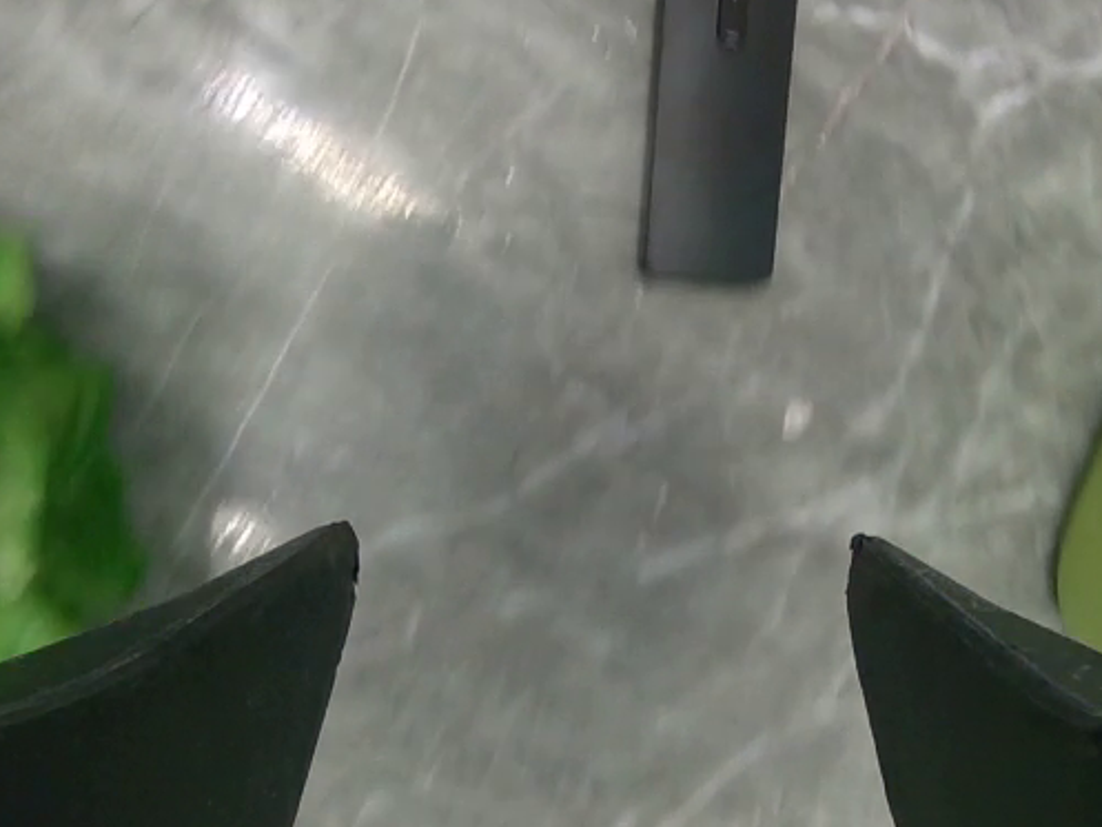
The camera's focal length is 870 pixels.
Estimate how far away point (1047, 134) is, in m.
0.28
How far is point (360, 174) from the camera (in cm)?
22.9
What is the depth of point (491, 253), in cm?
24.1
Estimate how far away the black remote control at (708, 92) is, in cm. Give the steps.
Real size ≈ 3.9 cm
Opposite edges: (652, 89), (787, 98)
Size in pixels = √((787 - 652)² + (98 - 89)²) = 135 px
Depth = focal length × real size / size in pixels = 870 × 3.9 / 135 = 25.1 cm
